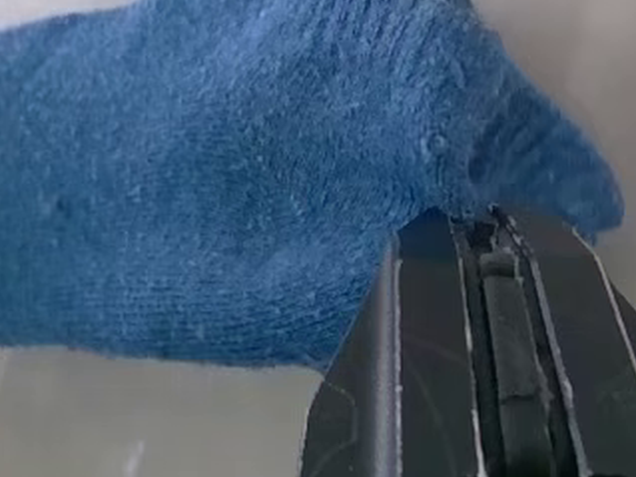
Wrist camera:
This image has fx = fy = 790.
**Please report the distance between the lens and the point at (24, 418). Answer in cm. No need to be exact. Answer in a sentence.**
Seen from the camera, the point at (24, 418) lies at a depth of 22 centimeters.

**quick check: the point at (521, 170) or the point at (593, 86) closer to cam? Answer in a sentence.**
Looking at the point at (521, 170) and the point at (593, 86), the camera sits closer to the point at (521, 170).

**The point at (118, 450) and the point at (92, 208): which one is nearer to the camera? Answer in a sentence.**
Comparing the point at (118, 450) and the point at (92, 208), the smaller distance from the camera belongs to the point at (92, 208).

